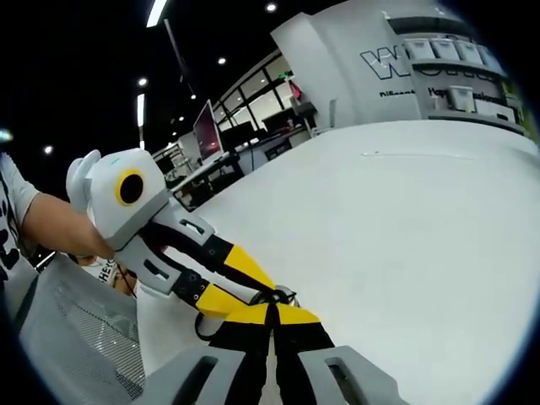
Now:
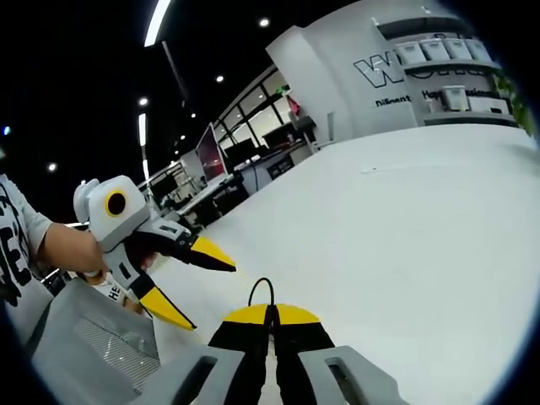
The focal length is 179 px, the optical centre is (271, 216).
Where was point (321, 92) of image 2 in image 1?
[325, 79]
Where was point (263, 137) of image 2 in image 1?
[263, 121]
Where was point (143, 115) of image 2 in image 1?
[142, 95]
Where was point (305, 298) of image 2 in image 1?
[298, 280]
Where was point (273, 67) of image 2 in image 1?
[277, 52]
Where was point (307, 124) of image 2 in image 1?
[308, 110]
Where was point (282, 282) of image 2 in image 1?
[273, 261]
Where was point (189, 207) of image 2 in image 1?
[181, 184]
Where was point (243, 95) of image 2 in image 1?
[244, 79]
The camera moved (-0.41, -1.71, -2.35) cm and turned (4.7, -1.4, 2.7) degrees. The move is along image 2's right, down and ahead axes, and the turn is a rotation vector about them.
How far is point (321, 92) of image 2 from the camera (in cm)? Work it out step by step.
Same point in image 1: (325, 79)
Lens distortion: too large to triangulate
Estimated depth ≈ 185.8 cm
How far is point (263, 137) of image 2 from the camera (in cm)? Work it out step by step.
Same point in image 1: (263, 121)
Lens distortion: too large to triangulate
Estimated depth ≈ 317.3 cm
